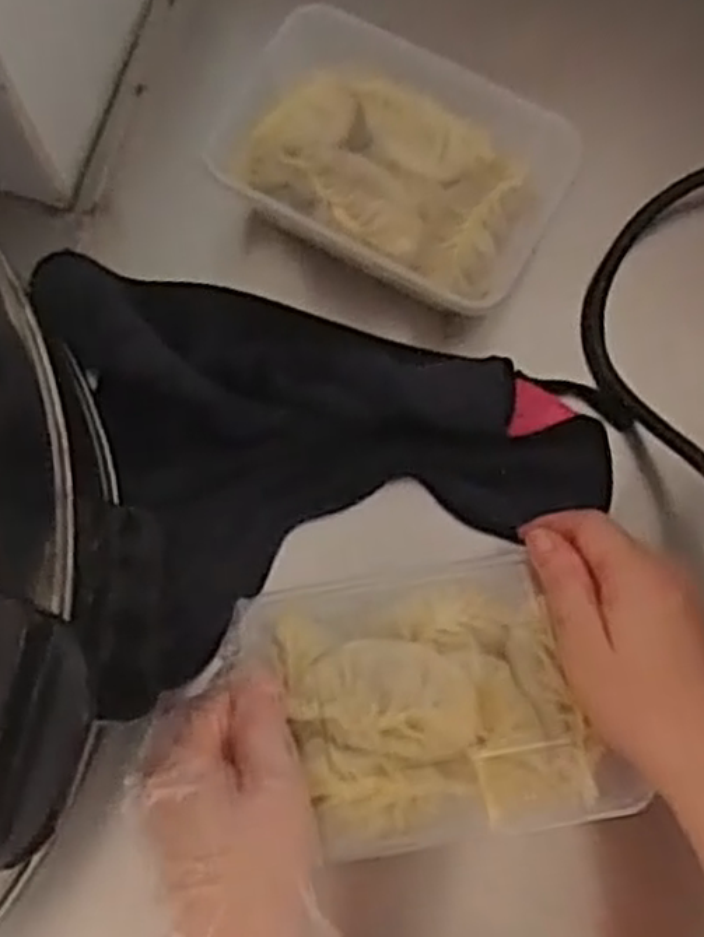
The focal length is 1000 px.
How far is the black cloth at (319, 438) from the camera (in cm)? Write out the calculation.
Opposite edges: (112, 474), (613, 474)
Physical span ≈ 24.0 cm
Span in the image = 613 - 112 = 501 px
Distance = focal length · physical span / span in the image = 1000 · 24.0 / 501 = 47.9 cm
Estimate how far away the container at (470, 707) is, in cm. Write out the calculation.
Opposite edges: (320, 844), (653, 788)
Physical span ≈ 15.1 cm
Span in the image = √((653 - 320)² + (844 - 788)²) = 338 px
Distance = focal length · physical span / span in the image = 1000 · 15.1 / 338 = 44.7 cm
